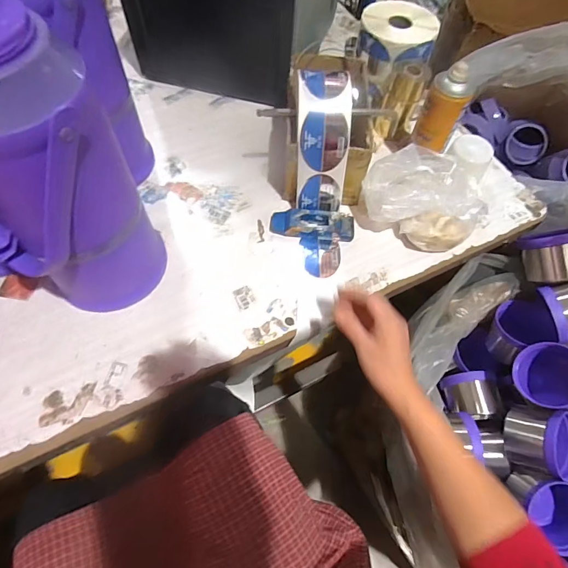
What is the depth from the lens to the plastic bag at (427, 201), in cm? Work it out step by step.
Edges: (363, 201), (484, 202)
Real span across the line of sight ≈ 19.3 cm
Span in the image = √((484 - 363)² + (202 - 201)²) = 121 px
Focal length ≈ 390 px
Depth = focal length · real span / span in the image = 390 · 19.3 / 121 = 62.2 cm
